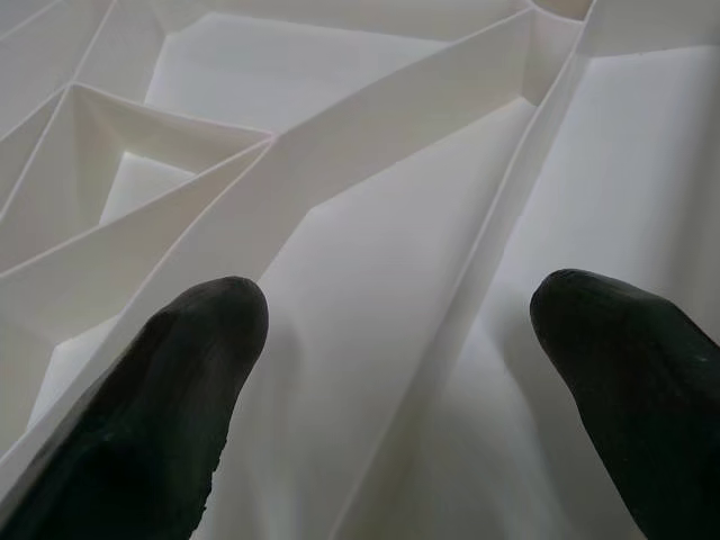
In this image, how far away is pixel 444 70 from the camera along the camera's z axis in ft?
0.532

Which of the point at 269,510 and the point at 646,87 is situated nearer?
the point at 269,510

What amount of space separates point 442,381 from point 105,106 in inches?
6.72

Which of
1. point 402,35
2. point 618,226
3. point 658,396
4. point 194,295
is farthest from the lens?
point 402,35

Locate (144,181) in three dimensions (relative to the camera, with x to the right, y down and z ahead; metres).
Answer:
(-0.087, -0.035, 0.181)

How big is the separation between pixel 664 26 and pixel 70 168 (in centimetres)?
22.3

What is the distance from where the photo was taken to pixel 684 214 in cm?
12.7

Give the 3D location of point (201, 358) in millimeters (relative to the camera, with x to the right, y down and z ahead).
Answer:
(-25, 14, 71)

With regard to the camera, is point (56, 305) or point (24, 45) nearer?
point (56, 305)

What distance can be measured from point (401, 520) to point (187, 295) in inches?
2.61

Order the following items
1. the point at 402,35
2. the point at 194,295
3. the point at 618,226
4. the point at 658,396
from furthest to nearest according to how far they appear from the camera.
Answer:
the point at 402,35 > the point at 618,226 > the point at 194,295 > the point at 658,396

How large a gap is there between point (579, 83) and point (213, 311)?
0.489 feet

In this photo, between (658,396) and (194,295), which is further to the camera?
(194,295)

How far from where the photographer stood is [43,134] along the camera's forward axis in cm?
17.1

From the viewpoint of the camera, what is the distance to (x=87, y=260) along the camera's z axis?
13.4 centimetres

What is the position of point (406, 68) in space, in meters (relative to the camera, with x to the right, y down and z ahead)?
(0.014, -0.069, 0.158)

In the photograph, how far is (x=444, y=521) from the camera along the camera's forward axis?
3.86 inches

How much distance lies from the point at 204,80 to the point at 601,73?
0.166m

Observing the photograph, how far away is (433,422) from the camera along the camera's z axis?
0.109m

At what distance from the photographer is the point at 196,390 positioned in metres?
0.068

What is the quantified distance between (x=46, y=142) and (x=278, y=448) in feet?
0.476

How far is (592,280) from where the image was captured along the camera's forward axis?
87 mm

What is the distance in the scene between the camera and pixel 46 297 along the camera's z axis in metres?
0.134
